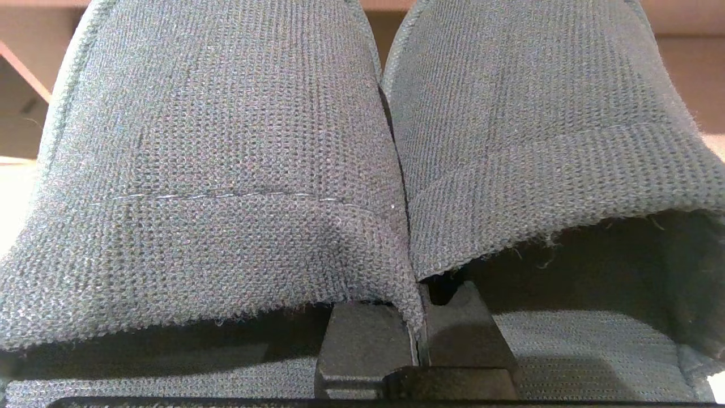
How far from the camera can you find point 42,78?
578mm

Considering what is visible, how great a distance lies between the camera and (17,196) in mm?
786

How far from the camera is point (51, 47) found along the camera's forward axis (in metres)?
0.595
